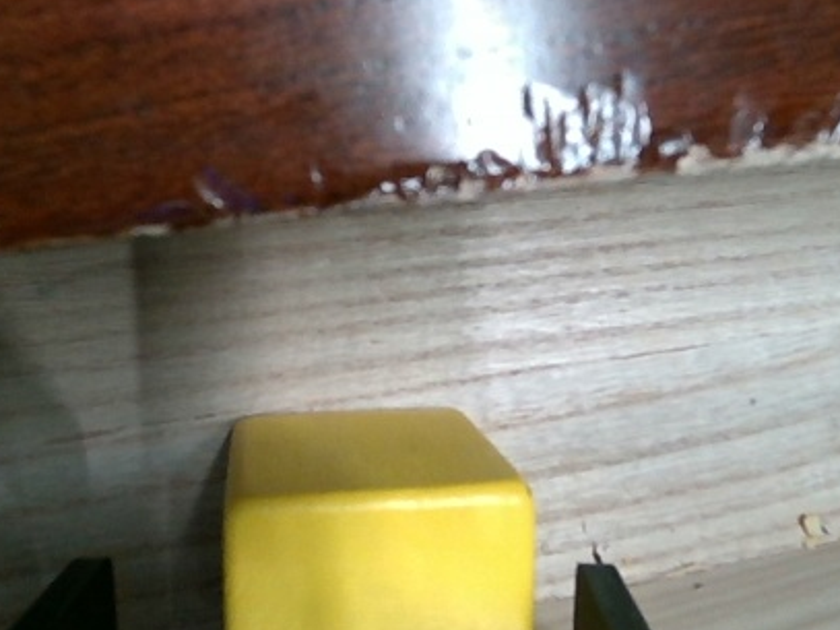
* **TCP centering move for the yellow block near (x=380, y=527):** Right by 0.7 cm, up by 2.9 cm.
